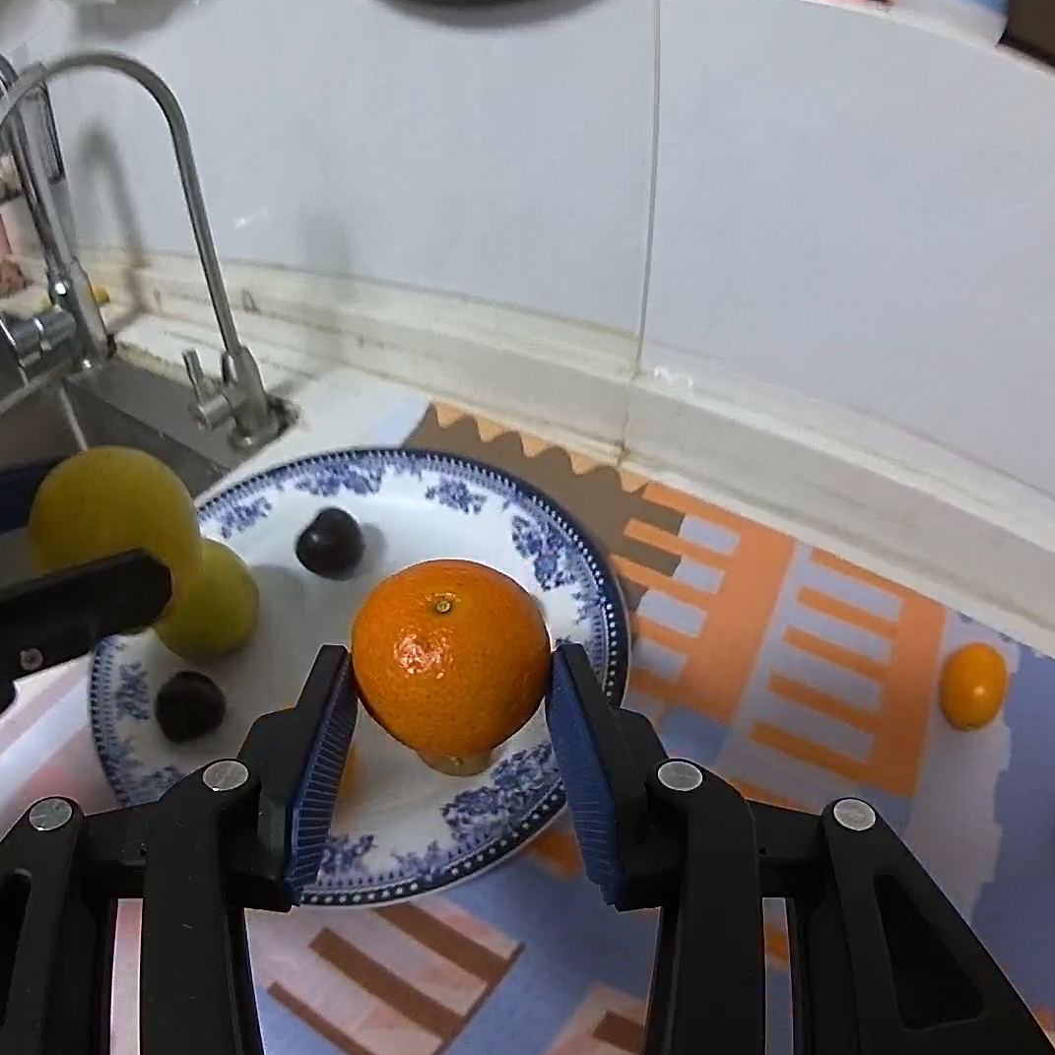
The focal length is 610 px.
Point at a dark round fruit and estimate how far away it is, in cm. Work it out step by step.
Pixel: (329, 547)
Endpoints: (310, 570), (355, 519)
Span in the image = √((355 − 310)² + (570 − 519)²) = 68 px
Real span ≈ 3.0 cm
Depth = focal length × real span ÷ span in the image = 610 × 3.0 ÷ 68 = 26.9 cm
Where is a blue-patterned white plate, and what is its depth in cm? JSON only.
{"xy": [411, 830], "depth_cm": 17.3}
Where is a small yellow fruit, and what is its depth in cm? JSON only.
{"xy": [214, 618], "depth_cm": 21.8}
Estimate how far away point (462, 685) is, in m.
0.106
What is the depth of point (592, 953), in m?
0.144
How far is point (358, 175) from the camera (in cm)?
33.2
